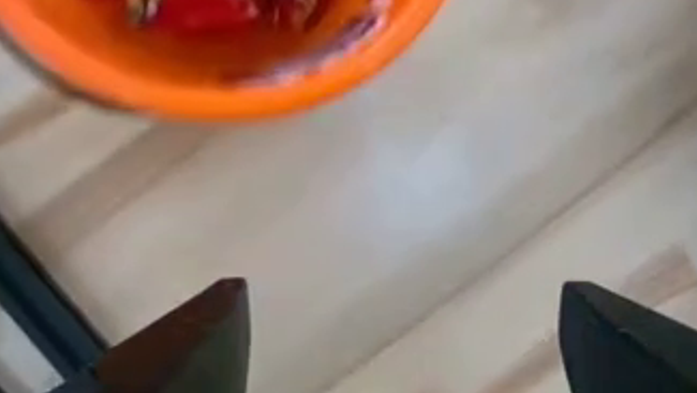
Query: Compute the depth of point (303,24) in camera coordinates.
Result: 30.6 cm
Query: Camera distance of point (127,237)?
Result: 34.6 cm
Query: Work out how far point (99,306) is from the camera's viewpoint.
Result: 34.8 cm
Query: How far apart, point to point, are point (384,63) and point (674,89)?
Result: 23.4 cm
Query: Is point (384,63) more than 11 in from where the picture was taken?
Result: no
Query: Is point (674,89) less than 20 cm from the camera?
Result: no
